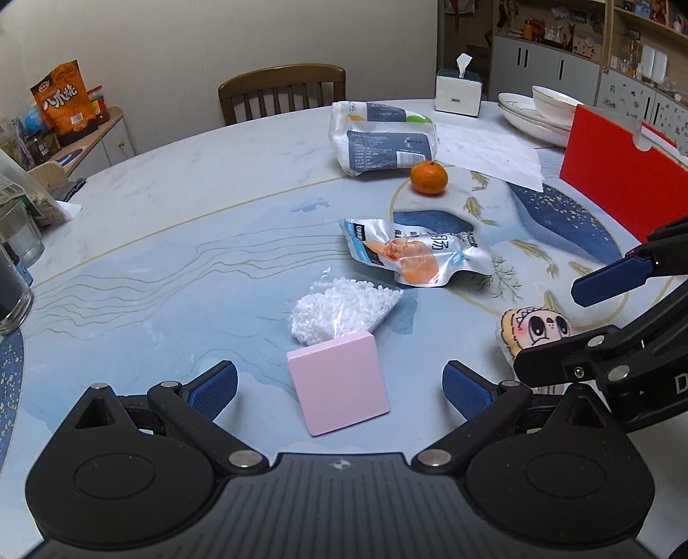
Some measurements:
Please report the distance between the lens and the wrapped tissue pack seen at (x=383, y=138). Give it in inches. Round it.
Around 13 inches.
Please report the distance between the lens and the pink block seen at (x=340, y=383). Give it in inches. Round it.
Around 6 inches.
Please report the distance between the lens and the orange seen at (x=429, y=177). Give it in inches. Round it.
Around 11 inches.
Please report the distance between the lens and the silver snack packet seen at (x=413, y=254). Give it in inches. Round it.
Around 9 inches.
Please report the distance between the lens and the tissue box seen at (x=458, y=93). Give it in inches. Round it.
Around 19 inches.
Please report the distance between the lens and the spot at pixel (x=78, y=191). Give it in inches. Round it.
Around 16 inches.
